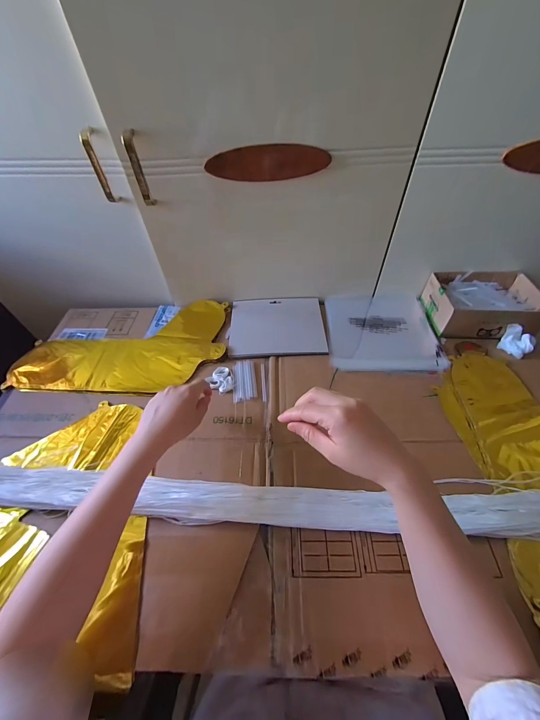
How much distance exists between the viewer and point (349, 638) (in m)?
0.32

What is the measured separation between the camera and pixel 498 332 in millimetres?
565

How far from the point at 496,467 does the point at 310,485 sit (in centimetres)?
27.0

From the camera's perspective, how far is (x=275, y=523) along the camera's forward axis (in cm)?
38.0

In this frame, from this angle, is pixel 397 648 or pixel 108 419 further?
pixel 108 419

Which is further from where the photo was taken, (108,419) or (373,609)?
(108,419)

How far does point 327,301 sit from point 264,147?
0.33 m

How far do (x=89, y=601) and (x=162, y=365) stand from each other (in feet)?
1.14

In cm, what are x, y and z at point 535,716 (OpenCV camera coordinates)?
(19.8, 26.6, 21.5)

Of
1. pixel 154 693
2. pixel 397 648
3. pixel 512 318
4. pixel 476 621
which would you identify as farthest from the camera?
pixel 154 693

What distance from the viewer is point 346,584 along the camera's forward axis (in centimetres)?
34.3

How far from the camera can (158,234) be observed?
1.910ft

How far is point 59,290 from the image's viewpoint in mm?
871

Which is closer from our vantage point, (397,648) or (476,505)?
(397,648)

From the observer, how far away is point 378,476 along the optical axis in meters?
0.26

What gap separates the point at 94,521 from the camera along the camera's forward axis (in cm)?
28.0

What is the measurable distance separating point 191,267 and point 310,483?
50.8 centimetres

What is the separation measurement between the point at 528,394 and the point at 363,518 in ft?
1.20

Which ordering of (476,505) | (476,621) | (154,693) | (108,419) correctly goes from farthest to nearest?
(154,693) → (108,419) → (476,505) → (476,621)

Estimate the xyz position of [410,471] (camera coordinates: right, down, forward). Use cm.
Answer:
(12.7, 10.2, 26.3)

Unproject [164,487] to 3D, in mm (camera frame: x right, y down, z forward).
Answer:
(-144, 174, 394)

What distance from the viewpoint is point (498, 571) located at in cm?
34.9

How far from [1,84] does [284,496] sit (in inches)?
47.17
